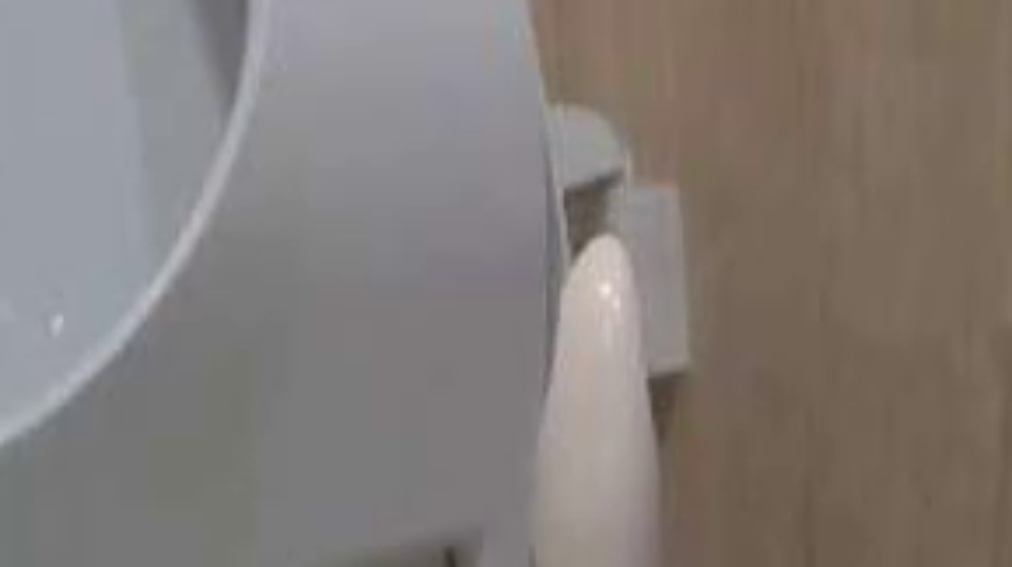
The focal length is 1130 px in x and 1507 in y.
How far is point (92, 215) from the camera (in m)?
0.33
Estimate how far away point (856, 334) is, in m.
0.63
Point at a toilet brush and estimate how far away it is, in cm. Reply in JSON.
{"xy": [600, 554], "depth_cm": 17.9}
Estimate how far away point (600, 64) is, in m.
0.75
